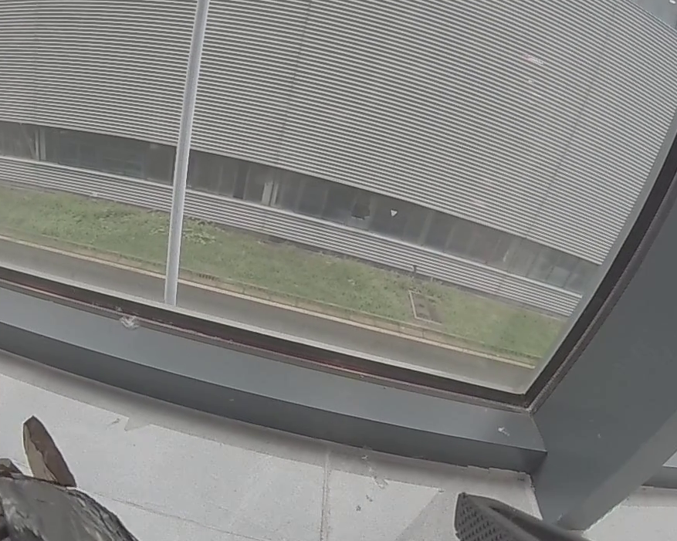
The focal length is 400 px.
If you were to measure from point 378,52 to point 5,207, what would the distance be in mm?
441

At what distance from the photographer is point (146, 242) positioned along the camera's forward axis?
1.298 feet

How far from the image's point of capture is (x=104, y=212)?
1.242 feet

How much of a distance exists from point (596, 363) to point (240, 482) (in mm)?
386

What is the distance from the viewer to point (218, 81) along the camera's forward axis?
1.087 ft

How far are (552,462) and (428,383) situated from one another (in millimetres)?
170

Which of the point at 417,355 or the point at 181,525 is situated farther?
the point at 417,355

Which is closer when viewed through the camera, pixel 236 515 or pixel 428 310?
pixel 236 515

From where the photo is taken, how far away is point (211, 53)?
320 millimetres

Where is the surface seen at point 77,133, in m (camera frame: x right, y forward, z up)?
(-0.258, 0.340, 0.145)

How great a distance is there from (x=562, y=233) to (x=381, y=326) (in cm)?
21.7

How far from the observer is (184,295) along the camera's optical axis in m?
0.42

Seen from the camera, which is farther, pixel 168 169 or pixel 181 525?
pixel 168 169

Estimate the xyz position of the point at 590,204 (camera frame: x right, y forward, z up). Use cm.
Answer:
(26.1, 38.9, 6.9)

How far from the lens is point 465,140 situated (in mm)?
362

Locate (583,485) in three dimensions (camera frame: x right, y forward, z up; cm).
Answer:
(26.0, 35.5, -21.0)

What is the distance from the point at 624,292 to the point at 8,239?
2.307ft

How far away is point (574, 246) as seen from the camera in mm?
409

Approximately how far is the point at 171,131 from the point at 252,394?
0.27 metres

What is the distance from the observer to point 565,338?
0.45 meters

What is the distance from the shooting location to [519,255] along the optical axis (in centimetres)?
41.3
